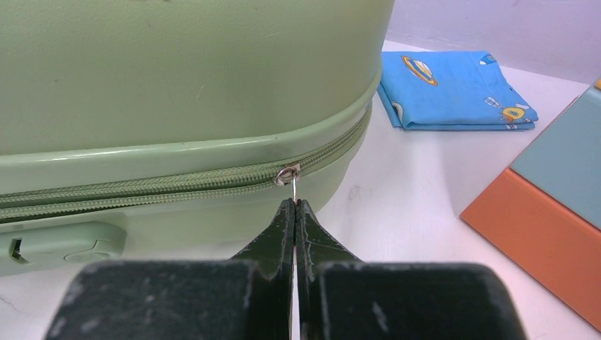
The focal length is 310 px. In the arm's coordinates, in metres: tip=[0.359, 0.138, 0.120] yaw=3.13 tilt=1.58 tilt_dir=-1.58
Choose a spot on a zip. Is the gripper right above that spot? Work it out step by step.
Zip: pixel (249, 178)
Where the gripper would land: (282, 287)
Error right in the picture ≈ -0.023 m
Error up in the picture ≈ 0.010 m
Picture right, in the arm's axes = (cos(yaw), sin(yaw)) = (cos(3.13), sin(3.13)) = (-1.000, 0.012)
Picture up, in the arm's axes = (-sin(yaw), cos(yaw)) = (-0.012, -1.000)
Move = error right × picture right + error up × picture up = -0.023 × (-1.000, 0.012) + 0.010 × (-0.012, -1.000) = (0.023, -0.010) m
New position = tip + move = (0.359, 0.138) + (0.023, -0.010) = (0.382, 0.128) m
Distance to move = √(0.023² + (-0.010)²) = 0.025 m
Lined up (within 0.02 m)? 0.025 ≥ 0.02, so no
